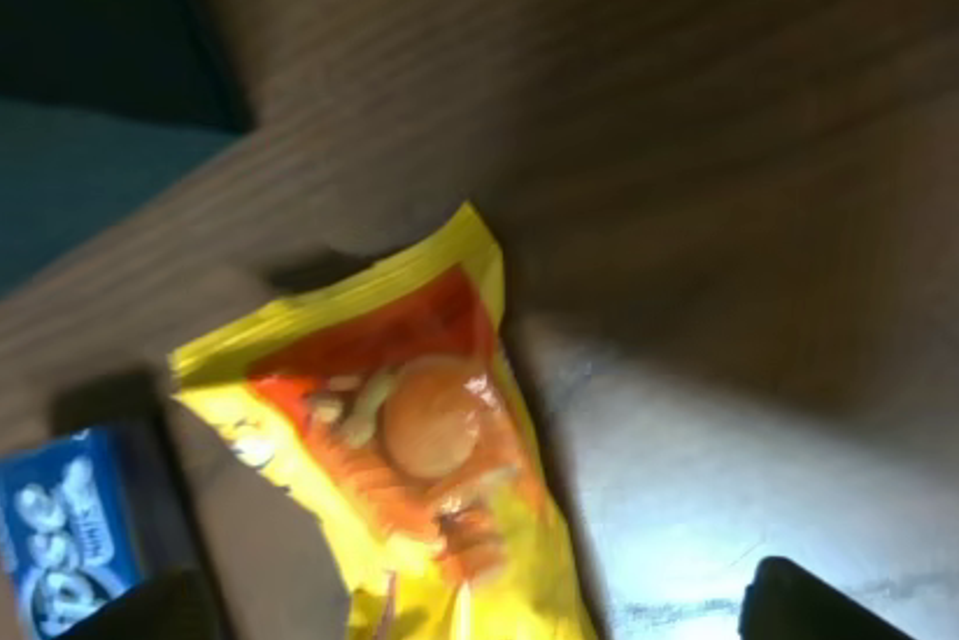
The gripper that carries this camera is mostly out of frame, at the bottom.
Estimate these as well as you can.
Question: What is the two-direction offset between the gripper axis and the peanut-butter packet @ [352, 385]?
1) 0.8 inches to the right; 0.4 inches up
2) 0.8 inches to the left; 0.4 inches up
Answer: 2)

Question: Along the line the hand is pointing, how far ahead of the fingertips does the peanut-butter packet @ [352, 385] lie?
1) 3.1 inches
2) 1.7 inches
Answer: 2)

